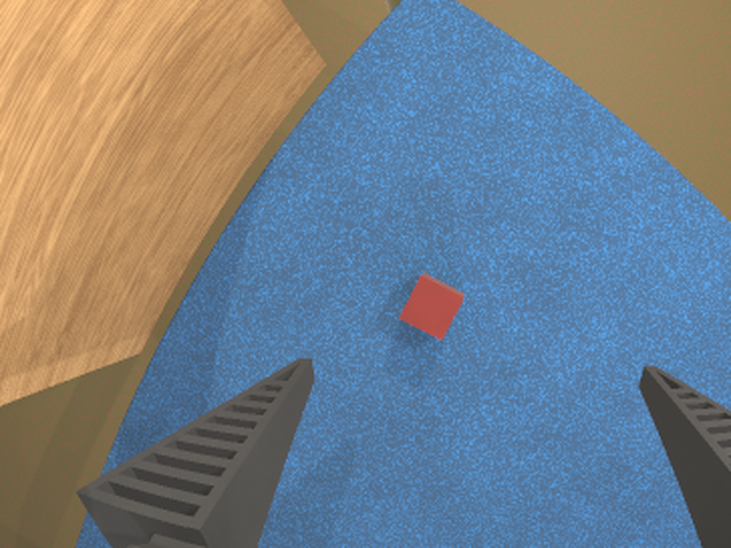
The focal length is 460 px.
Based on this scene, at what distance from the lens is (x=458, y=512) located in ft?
1.08

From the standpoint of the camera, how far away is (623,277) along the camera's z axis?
0.29 meters

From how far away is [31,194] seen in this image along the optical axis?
519 mm

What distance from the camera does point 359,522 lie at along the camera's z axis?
345 millimetres

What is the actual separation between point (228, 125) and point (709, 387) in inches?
35.02

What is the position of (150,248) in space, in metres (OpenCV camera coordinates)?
(-0.460, -0.053, 0.902)

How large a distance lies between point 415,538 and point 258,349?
20.2 centimetres

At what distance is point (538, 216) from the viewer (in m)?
0.30

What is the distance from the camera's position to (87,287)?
0.77m

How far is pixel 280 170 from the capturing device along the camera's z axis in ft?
1.11

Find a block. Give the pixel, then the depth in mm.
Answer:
(431,307), 291 mm

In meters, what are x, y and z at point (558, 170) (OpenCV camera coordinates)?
(0.136, -0.075, 0.300)

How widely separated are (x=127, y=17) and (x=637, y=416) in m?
0.70

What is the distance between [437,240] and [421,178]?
0.05 m

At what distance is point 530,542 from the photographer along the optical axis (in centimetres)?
31.9
